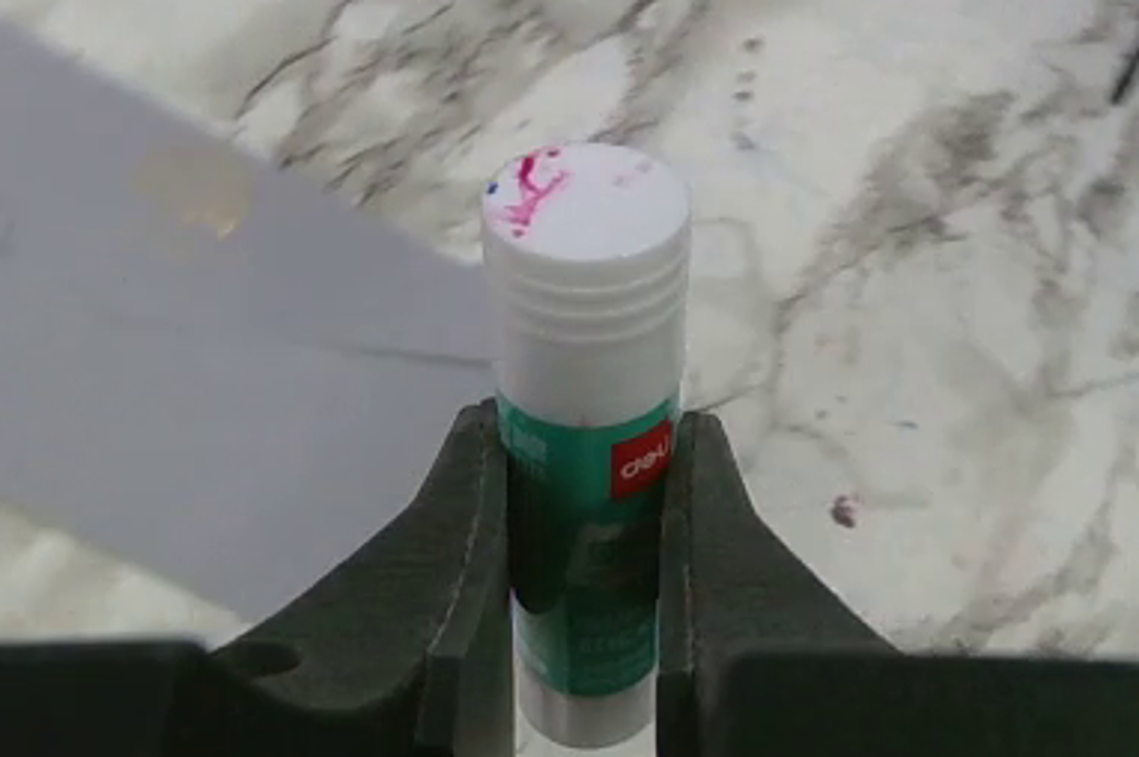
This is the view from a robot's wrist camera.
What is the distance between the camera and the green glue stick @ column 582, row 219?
It's roughly 109 millimeters from the lens.
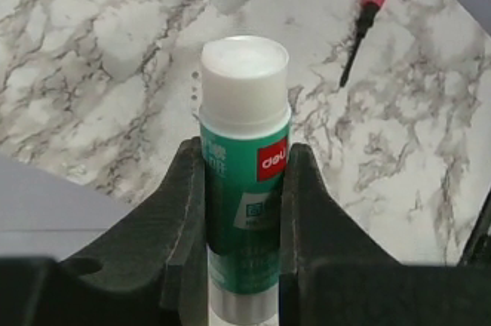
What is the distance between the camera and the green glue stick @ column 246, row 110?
It's roughly 114 millimeters from the lens.
